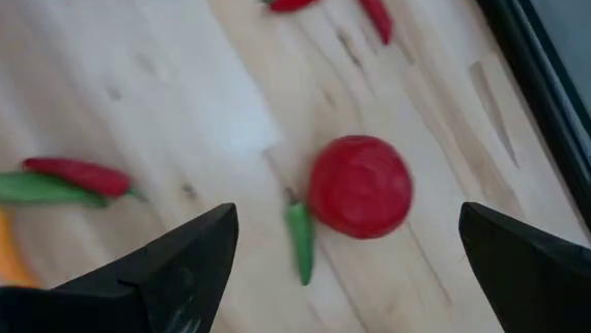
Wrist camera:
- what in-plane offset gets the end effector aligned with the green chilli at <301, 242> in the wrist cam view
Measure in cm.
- 2.2 cm to the left and 7.6 cm down.
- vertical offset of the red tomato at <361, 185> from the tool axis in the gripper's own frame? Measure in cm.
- You'd move 2.6 cm down.
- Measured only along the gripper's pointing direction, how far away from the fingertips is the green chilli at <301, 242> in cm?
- About 9.9 cm.
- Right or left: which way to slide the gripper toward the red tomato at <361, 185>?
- Going by the photo, right.
